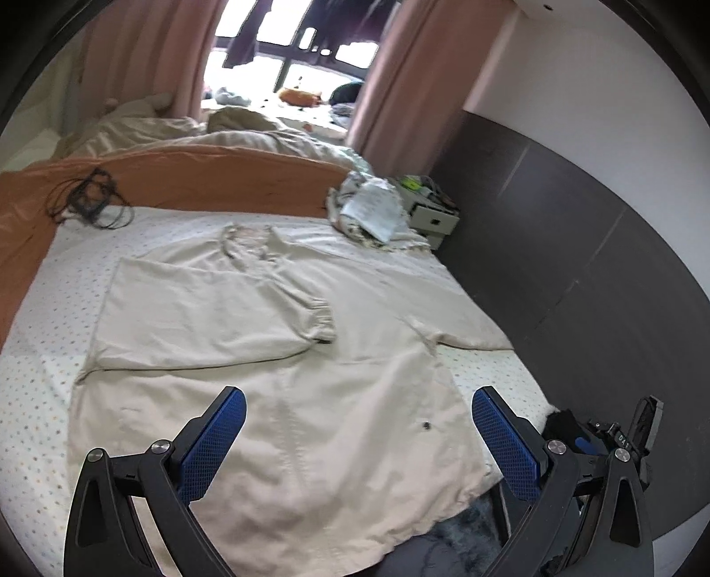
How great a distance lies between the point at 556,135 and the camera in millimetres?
1049

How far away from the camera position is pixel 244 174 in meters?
0.747

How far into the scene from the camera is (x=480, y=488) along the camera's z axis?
1.213 ft

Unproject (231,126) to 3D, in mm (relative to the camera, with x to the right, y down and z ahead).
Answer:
(-529, -768, 873)

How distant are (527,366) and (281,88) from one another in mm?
2804

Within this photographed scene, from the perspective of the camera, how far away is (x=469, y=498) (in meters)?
0.345

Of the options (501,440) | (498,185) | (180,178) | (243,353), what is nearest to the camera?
(501,440)

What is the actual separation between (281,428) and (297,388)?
2.91 inches

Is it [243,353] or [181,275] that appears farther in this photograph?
[181,275]

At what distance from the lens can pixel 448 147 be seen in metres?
1.741

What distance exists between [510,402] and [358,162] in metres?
1.254

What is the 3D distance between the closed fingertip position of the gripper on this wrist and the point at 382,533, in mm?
311

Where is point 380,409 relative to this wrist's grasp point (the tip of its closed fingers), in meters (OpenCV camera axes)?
(0.038, 0.133, 0.302)

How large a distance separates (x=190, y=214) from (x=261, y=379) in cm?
56.6

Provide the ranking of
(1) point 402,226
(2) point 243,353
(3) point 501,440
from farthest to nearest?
(1) point 402,226, (2) point 243,353, (3) point 501,440

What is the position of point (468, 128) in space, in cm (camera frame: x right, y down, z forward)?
(81.7, -132.3, 156.8)

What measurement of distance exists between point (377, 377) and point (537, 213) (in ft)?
4.753

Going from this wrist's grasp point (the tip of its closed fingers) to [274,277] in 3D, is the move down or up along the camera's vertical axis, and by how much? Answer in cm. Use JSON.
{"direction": "up", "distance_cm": 10.5}

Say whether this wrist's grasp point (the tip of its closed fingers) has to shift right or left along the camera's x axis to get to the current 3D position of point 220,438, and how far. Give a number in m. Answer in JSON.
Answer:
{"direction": "left", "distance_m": 0.050}

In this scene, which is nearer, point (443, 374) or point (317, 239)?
point (443, 374)

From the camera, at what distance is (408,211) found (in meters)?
1.585

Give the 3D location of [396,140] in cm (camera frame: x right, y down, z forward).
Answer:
(26.0, -111.5, 155.5)

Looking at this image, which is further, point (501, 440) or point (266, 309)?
point (266, 309)

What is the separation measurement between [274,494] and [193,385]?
0.197 metres

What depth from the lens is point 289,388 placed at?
16.10 inches

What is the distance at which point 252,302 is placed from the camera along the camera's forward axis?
515 mm

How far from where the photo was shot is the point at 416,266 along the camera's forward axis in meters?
0.859
